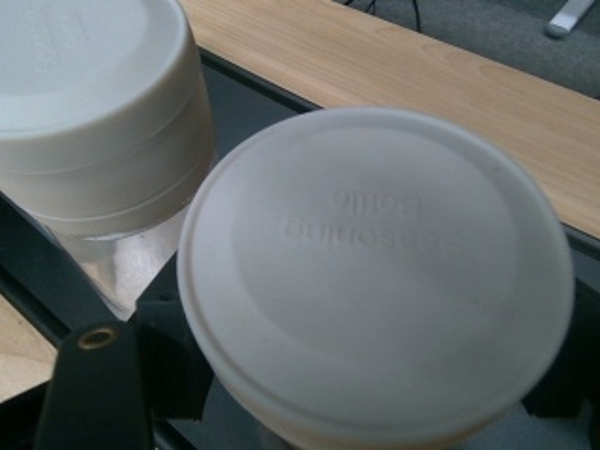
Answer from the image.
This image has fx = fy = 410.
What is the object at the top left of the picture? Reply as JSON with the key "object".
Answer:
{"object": "clear container with a pale lid"}
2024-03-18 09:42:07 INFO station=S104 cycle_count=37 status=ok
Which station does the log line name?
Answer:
S104
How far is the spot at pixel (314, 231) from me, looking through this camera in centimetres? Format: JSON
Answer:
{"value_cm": 7.1}
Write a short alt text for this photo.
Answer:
Two pale-lidded containers seen from above
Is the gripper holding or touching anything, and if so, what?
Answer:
Unclear; its black parts are beside the nearer lidded container
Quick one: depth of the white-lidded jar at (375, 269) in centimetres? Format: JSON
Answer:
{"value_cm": 6.7}
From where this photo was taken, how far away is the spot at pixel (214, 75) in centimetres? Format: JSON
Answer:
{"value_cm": 29.1}
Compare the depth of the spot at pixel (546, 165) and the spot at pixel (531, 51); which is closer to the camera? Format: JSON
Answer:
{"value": "spot at pixel (546, 165)"}
